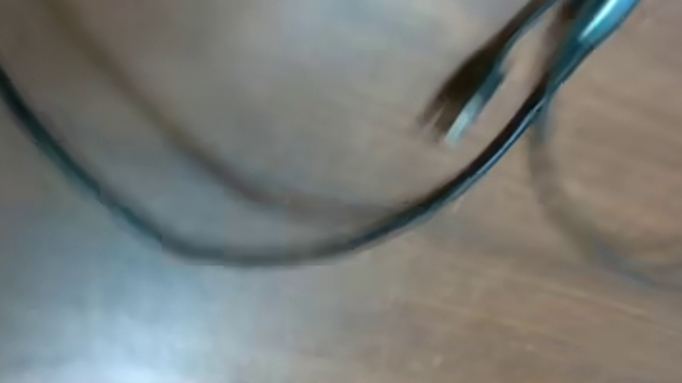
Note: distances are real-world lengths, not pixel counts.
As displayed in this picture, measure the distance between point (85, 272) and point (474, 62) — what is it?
0.506 ft

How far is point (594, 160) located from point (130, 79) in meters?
0.17

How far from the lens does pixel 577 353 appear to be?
0.910 ft

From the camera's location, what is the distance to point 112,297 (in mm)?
223

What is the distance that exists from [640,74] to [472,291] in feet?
0.33

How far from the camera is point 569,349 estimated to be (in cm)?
27.5

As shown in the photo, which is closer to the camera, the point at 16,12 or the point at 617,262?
the point at 16,12

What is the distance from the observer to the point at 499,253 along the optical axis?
250 mm

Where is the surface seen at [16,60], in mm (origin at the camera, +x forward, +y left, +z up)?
(188, 100, 41)

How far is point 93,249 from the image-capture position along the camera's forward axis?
21.5 cm

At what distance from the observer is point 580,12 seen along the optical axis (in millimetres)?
221

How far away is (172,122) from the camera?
0.673 feet

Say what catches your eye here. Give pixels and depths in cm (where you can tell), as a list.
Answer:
- plug (594, 12): 22.2 cm
- blurred cable curve (245, 251)

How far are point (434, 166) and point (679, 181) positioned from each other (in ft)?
0.33

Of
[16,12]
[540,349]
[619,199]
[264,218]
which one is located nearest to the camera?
[16,12]

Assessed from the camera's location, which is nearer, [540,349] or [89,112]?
[89,112]

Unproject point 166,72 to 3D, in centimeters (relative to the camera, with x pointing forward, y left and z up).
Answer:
(19.9, 5.6, 3.8)

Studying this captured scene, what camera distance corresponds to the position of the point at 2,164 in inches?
7.80
